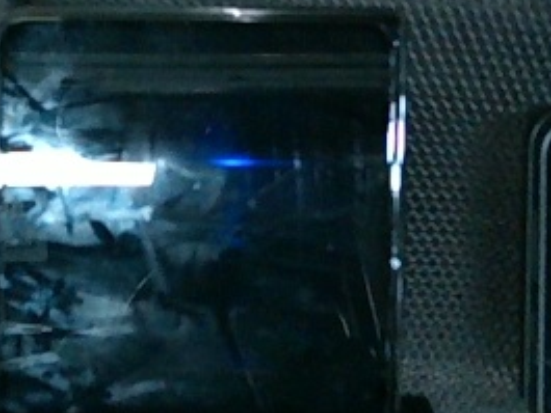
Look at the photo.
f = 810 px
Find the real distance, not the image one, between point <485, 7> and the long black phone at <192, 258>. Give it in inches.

6.7

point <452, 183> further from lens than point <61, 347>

Yes.

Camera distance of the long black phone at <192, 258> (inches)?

5.4

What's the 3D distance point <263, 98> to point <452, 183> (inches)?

6.5

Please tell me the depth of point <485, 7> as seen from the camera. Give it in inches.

10.5

